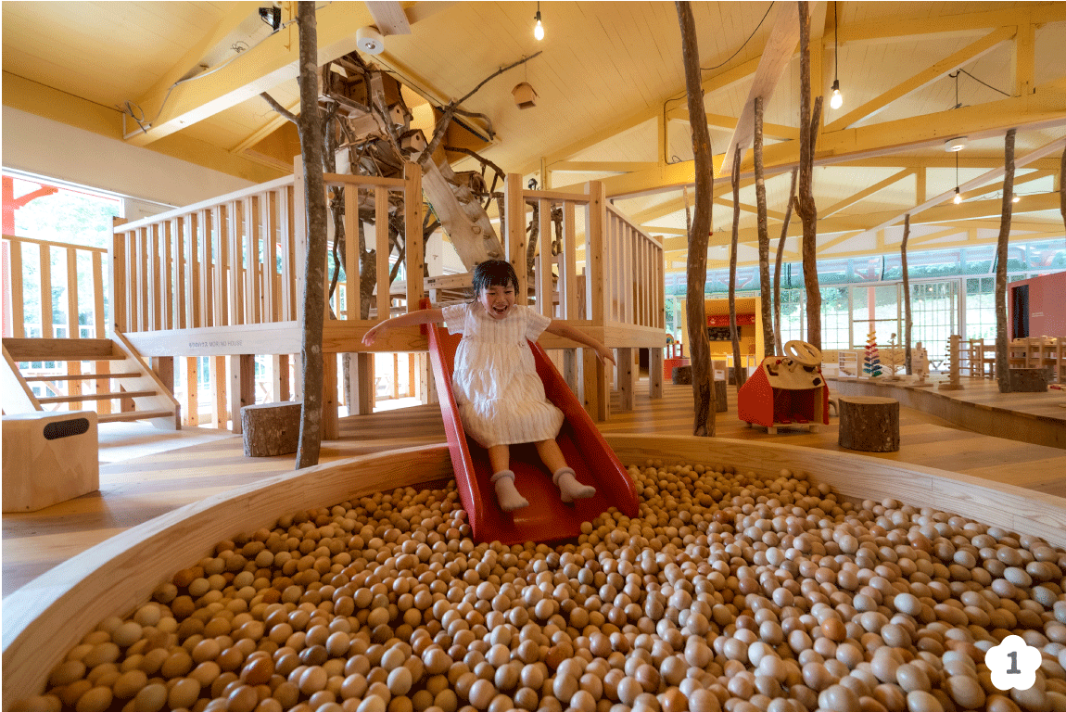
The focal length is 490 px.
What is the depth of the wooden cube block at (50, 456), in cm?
131.1
